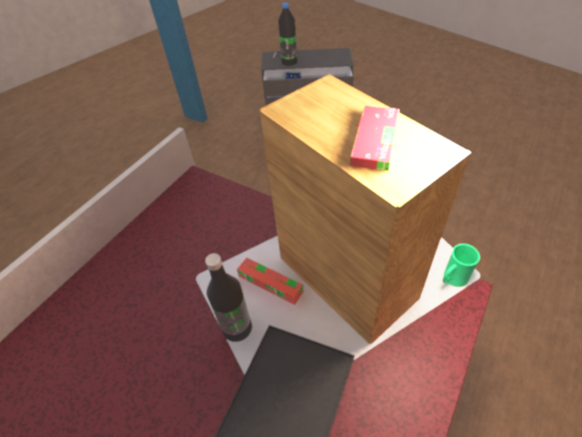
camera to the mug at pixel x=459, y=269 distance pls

102.5 centimetres

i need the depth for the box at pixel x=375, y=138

69.7 centimetres

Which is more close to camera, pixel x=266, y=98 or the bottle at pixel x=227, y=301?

The bottle at pixel x=227, y=301

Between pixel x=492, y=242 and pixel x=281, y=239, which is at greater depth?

Pixel x=492, y=242

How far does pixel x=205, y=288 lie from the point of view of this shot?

113.4 centimetres

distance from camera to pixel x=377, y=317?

89.2 centimetres

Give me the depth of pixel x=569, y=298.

182.1 centimetres

